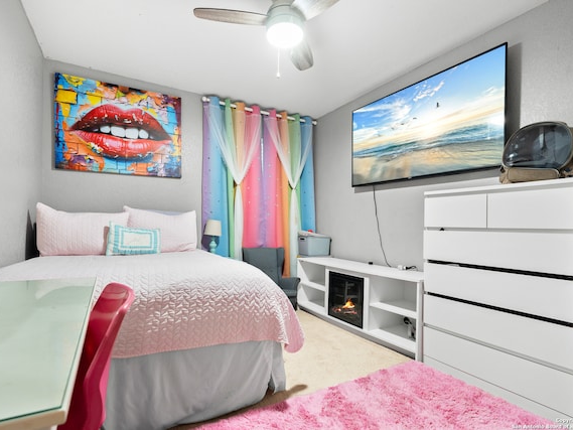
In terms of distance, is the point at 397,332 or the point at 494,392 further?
the point at 397,332

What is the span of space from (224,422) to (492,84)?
2724mm

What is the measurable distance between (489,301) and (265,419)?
143 centimetres

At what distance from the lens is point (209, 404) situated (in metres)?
1.54

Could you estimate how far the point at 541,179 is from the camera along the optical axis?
173 centimetres

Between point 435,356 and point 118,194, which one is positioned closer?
point 435,356

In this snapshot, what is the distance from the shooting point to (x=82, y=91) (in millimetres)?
2820

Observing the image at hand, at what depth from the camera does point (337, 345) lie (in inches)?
98.7

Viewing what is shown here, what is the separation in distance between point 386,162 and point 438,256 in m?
1.19

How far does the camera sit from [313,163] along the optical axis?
416 cm

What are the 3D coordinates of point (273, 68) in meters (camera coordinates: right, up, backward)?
(-0.13, 1.39, -2.85)

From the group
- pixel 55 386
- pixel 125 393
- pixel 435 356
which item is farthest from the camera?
pixel 435 356

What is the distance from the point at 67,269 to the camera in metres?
1.68

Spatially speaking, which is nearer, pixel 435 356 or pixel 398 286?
pixel 435 356

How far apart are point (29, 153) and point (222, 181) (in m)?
1.75

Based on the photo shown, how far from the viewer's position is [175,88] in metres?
3.27

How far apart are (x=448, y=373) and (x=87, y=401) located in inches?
82.2

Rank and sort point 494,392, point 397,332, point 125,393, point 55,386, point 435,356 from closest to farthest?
1. point 55,386
2. point 125,393
3. point 494,392
4. point 435,356
5. point 397,332

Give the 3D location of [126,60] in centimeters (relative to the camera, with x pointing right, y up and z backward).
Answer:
(-148, 142, -271)

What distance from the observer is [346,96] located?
346 cm

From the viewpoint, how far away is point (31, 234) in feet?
7.85

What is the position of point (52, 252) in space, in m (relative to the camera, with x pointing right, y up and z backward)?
(-1.81, -0.29, -2.26)

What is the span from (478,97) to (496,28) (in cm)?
53
